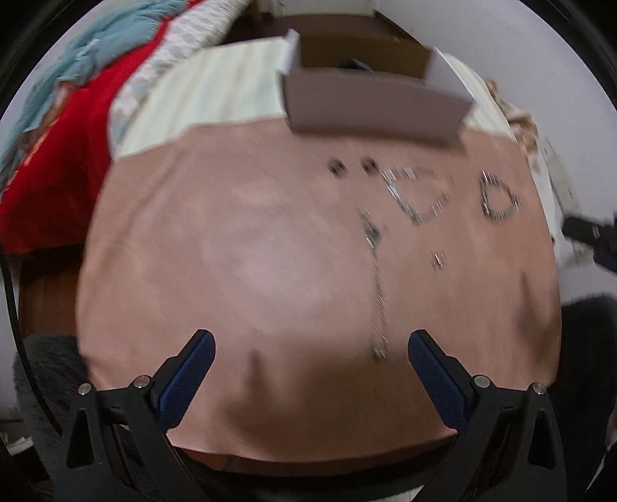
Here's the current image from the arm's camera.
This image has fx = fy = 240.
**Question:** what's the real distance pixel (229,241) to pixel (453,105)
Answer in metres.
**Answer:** 0.237 metres

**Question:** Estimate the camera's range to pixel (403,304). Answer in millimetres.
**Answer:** 167 millimetres

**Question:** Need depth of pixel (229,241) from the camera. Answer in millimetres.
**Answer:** 183 millimetres

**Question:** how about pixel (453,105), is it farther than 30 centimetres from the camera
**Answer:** no

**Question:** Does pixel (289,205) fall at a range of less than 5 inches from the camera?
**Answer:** no

